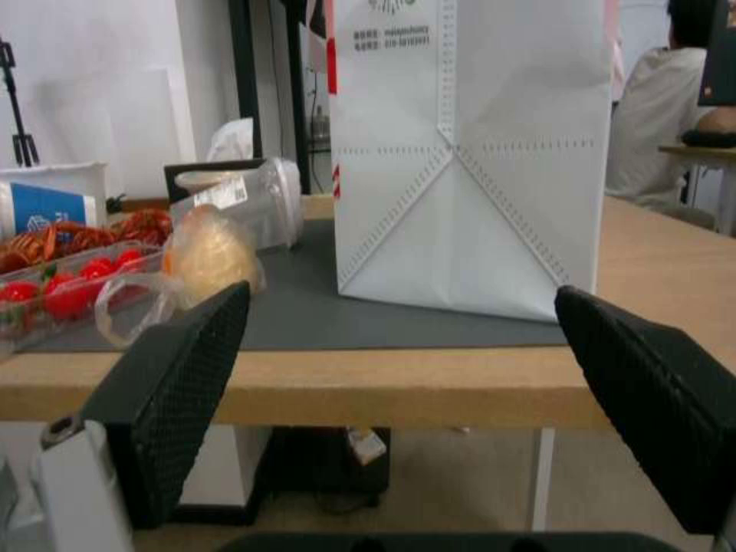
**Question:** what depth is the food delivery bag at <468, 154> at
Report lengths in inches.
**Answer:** 9.9 inches.

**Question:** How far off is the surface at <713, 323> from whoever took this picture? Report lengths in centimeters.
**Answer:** 21.6 centimeters.

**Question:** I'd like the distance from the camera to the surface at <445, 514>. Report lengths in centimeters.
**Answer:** 108.4 centimeters.

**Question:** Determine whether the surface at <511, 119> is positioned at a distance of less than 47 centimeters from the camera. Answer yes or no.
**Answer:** Yes.

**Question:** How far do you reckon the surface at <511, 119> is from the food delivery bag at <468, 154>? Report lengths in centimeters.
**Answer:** 3.1 centimeters.

